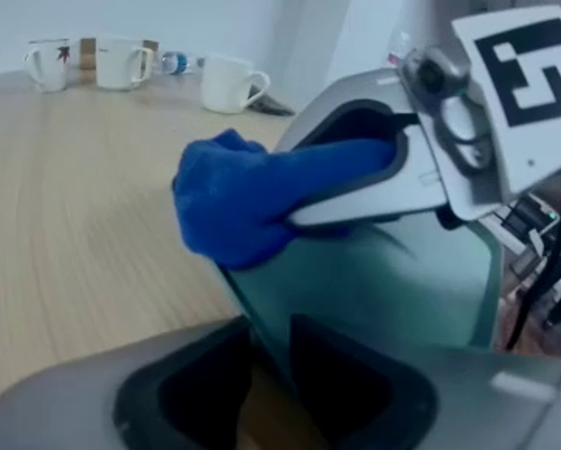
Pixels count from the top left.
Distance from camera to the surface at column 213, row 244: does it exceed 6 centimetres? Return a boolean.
true
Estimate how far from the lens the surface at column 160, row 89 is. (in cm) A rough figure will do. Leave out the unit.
39
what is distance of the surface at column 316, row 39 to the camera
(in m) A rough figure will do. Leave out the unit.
0.84
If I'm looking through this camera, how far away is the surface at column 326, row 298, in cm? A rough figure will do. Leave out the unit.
14
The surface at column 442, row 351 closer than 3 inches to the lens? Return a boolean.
false
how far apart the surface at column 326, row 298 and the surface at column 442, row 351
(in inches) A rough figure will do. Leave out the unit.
3
